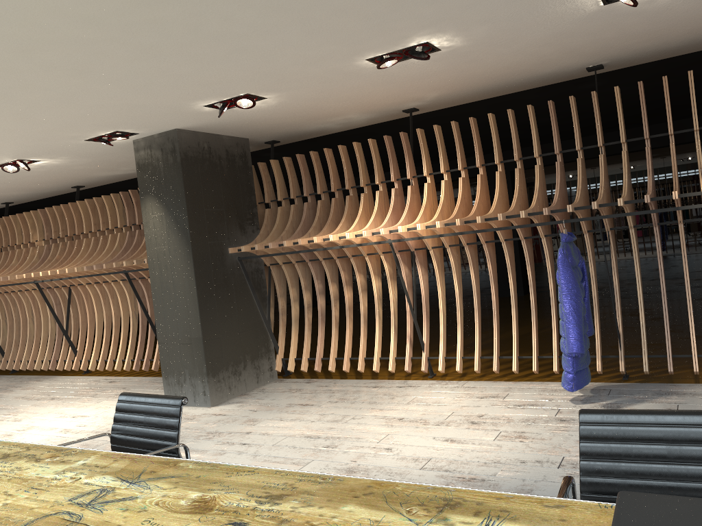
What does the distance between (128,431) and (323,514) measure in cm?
159

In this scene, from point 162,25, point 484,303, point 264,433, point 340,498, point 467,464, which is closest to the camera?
point 340,498

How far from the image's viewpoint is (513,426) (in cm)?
440

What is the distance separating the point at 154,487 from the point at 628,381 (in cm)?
449

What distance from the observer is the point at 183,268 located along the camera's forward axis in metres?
6.07

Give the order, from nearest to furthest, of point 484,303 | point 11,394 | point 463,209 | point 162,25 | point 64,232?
point 162,25 → point 463,209 → point 11,394 → point 64,232 → point 484,303

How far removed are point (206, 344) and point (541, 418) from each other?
3.26m

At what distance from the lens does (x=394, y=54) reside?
439 cm

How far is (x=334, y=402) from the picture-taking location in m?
5.65

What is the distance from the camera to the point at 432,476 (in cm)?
367

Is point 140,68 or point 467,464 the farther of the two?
point 140,68

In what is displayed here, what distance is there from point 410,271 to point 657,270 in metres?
7.03

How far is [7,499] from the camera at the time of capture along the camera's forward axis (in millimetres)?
2018

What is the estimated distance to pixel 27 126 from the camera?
17.1ft

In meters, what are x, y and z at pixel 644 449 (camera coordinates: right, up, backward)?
(0.86, -0.58, -1.78)

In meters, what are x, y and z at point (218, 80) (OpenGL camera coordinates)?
(-0.99, 1.28, -4.52)

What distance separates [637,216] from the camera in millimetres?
11380

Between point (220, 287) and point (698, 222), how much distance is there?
8921 mm

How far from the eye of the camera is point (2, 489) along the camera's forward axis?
2.12 m

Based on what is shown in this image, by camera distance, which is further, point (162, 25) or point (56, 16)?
point (162, 25)

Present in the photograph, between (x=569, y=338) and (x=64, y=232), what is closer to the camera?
(x=569, y=338)

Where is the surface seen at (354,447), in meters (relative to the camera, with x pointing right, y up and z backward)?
(0.03, -1.40, -4.35)

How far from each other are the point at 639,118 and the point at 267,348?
23.6ft
